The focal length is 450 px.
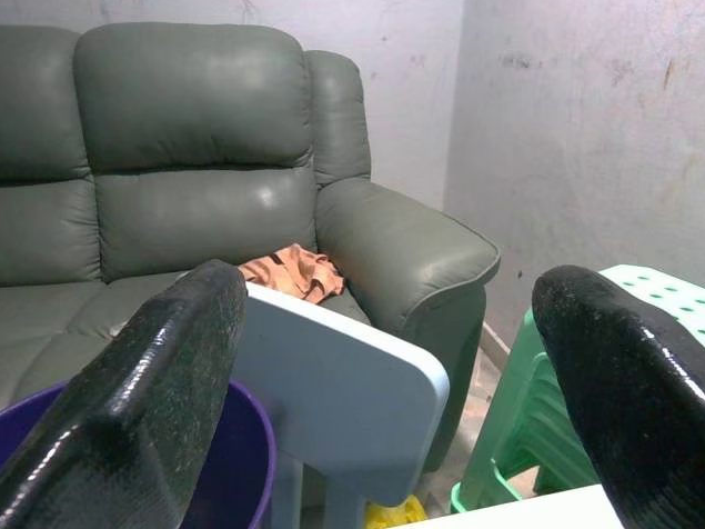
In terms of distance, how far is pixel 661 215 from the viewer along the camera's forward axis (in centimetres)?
82.1

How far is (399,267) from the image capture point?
0.827 m

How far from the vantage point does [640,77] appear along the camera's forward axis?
32.93 inches

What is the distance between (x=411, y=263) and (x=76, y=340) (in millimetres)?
626

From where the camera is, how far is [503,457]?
0.716 metres

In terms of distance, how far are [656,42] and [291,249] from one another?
0.827 metres

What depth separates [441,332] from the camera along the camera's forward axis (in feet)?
2.683

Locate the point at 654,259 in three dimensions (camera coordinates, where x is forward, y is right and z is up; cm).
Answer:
(84.0, 56.5, 1.0)

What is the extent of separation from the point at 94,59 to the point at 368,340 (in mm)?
1012

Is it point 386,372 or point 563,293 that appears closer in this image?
point 563,293

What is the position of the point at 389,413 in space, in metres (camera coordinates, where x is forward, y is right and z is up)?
(0.441, 0.035, -0.145)

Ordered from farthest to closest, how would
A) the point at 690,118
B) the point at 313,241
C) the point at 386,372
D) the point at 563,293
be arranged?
the point at 313,241 > the point at 690,118 > the point at 386,372 > the point at 563,293

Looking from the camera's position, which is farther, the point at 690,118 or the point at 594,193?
the point at 594,193

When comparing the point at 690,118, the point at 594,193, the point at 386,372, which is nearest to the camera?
the point at 386,372

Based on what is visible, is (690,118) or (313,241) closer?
(690,118)

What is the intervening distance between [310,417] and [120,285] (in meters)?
0.718

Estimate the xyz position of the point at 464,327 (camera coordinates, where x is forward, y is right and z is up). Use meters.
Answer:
(0.840, 0.208, -0.116)

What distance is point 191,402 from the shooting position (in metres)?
0.072

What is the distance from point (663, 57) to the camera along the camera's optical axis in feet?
2.602

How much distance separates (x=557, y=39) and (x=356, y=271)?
71.4cm

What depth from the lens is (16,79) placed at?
99.5 cm

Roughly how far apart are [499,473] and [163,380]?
2.543ft

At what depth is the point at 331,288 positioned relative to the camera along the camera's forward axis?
90.9cm
